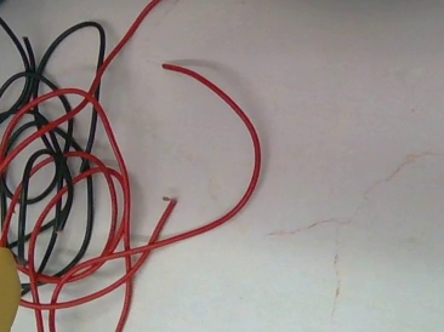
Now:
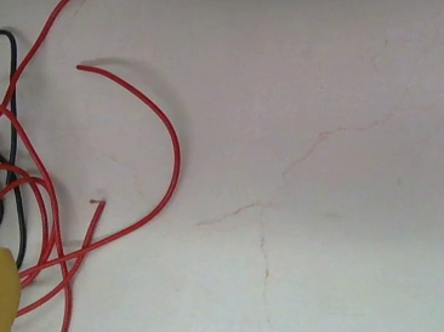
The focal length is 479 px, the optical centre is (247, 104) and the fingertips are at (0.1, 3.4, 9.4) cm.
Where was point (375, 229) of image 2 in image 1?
out of view
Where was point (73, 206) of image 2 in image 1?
[144, 201]
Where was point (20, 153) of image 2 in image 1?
[96, 143]
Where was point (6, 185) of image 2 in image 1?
[80, 174]
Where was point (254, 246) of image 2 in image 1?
[326, 262]
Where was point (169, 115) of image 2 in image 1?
[253, 121]
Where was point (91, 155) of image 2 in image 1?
[168, 153]
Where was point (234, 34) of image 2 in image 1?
[327, 48]
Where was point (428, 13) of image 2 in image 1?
out of view
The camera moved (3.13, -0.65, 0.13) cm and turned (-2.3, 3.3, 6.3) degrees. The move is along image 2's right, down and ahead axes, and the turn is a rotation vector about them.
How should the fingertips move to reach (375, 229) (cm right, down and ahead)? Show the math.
In image 1: out of view, so can't triangulate
Depth: about 23.0 cm
Right of the camera = (x - centre x) * depth / focal length = (375 - 247) * 23.0 / 479 = 6.1 cm
Down from the camera = (y - centre y) * depth / focal length = (229 - 104) * 23.0 / 479 = 6.0 cm
From the fingertips = (right, down, depth) - fingertips = (6.1, 6.0, 23.0) - (0.1, 3.4, 9.4) = (6.0, 2.6, 13.6) cm
Between the fingers? no
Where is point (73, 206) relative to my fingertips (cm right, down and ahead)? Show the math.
In image 1: (144, 201)
Lens distortion: small
Without the rotation = (144, 201) rotated by (2.3, -3.3, -6.3) degrees = (126, 195)
Shift in x = 126 - 73 = 53 px
Pixels from centre = 126 - 247 = -121 px
Depth = (focal length * move right - pixels from centre * move ahead) / shift = (479 * 3.13 - (-121) * 0.13) / 53 = (1499.27 - (-15.73)) / 53 = 1515 / 53 = 28.6 cm
Right of the camera = (x - centre x) * depth / focal length = (73 - 247) * 28.6 / 479 = -10.4 cm
Down from the camera = (y - centre y) * depth / focal length = (206 - 104) * 28.6 / 479 = 6.1 cm
From the fingertips = (right, down, depth) - fingertips = (-10.4, 6.1, 28.6) - (0.1, 3.4, 9.4) = (-10.5, 2.7, 19.2) cm
Between the fingers? no
